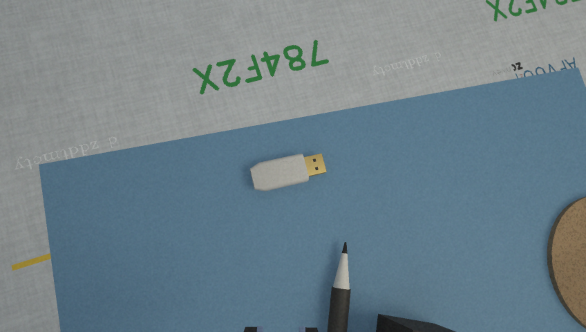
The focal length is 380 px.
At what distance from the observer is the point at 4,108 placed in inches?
8.43

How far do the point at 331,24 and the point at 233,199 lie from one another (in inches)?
5.35

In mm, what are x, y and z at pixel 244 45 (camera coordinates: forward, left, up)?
(246, 31, 78)

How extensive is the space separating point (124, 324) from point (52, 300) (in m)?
0.039

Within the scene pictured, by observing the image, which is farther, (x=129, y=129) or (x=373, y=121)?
(x=373, y=121)

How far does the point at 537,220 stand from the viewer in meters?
0.255

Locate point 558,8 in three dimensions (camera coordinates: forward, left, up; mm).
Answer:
(295, -206, 122)

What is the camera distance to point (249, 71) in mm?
243

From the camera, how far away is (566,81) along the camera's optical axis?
0.282 m

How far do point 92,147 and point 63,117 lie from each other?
24 mm

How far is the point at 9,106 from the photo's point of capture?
8.45 inches

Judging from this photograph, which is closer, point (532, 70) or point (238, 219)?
point (238, 219)

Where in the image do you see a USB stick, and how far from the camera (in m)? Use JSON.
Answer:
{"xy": [286, 171], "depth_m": 0.225}

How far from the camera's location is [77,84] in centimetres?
22.3

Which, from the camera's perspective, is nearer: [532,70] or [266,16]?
[266,16]

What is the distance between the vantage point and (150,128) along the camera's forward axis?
22.5cm

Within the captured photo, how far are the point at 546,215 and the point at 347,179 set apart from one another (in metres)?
0.140

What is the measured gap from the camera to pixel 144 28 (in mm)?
237
